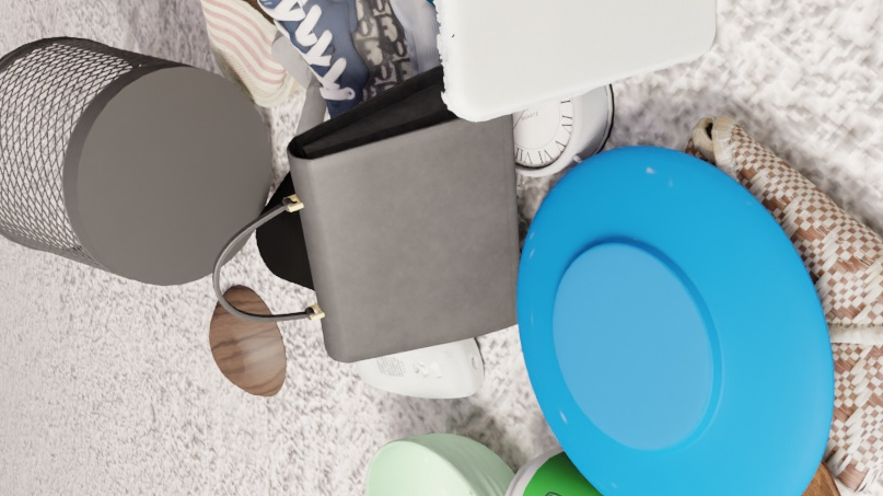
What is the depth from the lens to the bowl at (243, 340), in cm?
102.4
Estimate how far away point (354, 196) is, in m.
0.615
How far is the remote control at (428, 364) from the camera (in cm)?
79.4
